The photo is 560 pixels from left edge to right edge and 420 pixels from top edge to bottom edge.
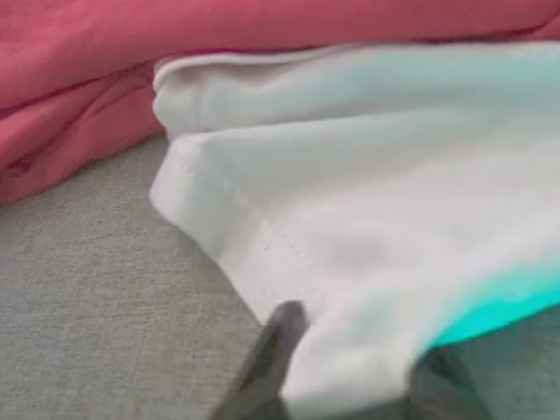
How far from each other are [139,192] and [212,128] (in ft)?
0.126

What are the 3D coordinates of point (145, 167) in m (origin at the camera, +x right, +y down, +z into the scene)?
(-0.040, -0.012, 0.163)

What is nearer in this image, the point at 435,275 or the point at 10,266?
the point at 435,275

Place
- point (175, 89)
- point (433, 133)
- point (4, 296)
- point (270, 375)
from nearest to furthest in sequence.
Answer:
point (270, 375)
point (433, 133)
point (175, 89)
point (4, 296)

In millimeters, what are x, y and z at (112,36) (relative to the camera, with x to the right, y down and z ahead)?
(-44, -45, 148)

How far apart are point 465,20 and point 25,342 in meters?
0.134

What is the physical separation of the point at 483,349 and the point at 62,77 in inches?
5.81

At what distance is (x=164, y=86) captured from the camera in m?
0.133

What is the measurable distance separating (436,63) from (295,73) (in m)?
0.031

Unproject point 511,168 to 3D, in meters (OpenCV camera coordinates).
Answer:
(0.045, -0.008, 0.097)

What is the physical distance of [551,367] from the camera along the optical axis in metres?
0.075

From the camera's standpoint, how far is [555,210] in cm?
8.7

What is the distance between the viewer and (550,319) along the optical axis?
0.080 metres

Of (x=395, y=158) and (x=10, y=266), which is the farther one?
(x=10, y=266)

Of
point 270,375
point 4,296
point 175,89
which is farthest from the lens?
point 4,296

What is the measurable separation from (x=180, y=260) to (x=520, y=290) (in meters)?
0.082

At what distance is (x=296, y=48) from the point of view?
0.401 feet

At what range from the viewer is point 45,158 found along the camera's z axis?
0.178 metres

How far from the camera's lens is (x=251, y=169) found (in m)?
0.120

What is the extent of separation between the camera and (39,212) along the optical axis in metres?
0.178

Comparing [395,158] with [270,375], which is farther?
[395,158]

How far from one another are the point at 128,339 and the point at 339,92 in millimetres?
75

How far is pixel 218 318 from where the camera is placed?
11.3 cm
